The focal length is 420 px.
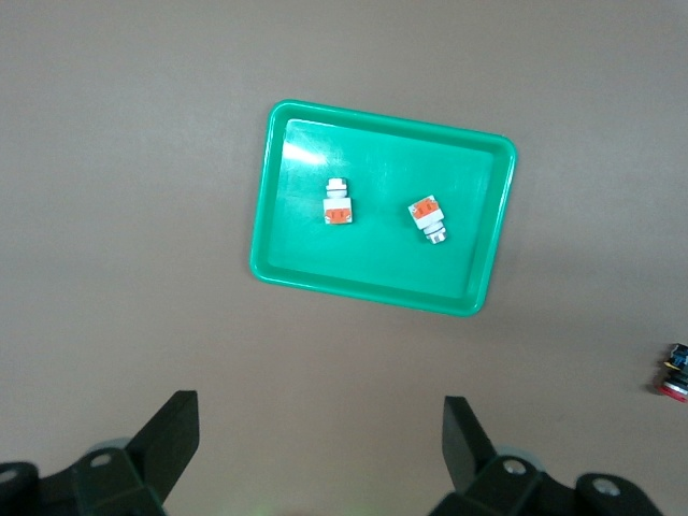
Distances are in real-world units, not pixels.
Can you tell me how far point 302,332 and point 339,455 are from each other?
8.33 inches

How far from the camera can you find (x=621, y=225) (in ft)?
1.929

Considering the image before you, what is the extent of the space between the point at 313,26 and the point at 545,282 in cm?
48.3

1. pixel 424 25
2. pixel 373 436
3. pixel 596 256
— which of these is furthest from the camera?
pixel 373 436

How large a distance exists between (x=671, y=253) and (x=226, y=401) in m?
0.698

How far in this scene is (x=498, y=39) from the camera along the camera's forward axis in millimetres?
550

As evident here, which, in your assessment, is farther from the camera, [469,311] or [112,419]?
[112,419]

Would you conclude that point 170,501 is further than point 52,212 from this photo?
Yes

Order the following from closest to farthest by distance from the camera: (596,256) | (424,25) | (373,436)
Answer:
(424,25) < (596,256) < (373,436)

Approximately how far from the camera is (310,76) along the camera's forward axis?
565mm

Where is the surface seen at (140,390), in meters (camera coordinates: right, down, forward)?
(-0.327, 0.202, 0.653)

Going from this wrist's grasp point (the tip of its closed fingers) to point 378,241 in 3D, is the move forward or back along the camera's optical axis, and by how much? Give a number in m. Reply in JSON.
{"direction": "forward", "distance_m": 0.438}

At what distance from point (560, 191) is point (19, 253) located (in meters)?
0.797

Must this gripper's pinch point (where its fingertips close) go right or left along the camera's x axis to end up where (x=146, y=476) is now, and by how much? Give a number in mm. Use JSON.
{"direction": "left", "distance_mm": 44}

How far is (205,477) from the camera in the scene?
0.677 metres

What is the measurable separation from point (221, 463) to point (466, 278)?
1.598 feet

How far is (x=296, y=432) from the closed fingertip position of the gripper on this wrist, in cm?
54.0

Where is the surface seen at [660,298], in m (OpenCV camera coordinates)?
(0.458, 0.052, 0.604)

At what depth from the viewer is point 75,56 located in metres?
0.569

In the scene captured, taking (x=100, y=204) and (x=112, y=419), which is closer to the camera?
(x=100, y=204)

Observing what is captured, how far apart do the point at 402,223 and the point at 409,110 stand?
0.508ft

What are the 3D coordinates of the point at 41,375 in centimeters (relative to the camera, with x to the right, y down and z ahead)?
(-48.4, 17.9, 65.3)

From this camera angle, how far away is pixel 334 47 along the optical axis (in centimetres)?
55.8

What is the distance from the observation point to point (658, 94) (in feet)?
1.825

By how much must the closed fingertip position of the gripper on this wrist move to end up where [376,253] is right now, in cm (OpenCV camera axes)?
(5.3, -7.6, 44.1)

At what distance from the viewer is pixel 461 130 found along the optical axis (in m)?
0.553

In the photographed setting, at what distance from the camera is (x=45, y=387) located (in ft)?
2.154
